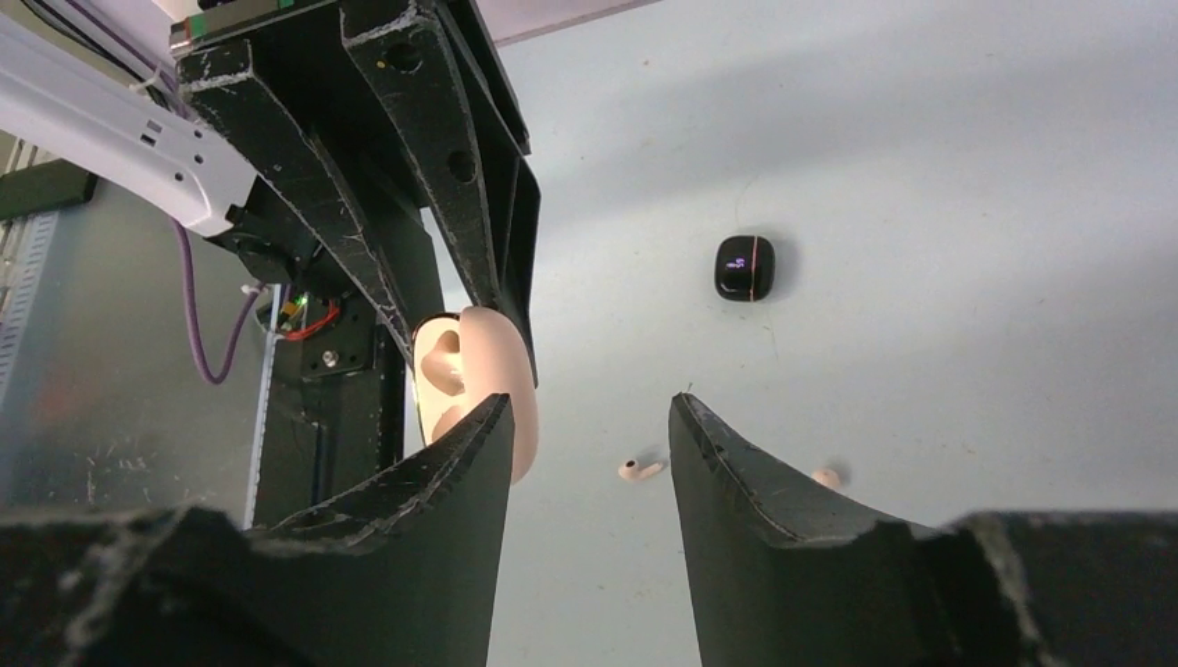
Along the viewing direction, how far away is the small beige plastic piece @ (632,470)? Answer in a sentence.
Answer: The camera sees the small beige plastic piece @ (632,470) at a depth of 17.2 in.
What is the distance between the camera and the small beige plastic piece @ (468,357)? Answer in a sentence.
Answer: Relative to the camera, the small beige plastic piece @ (468,357) sits at a depth of 6.8 in.
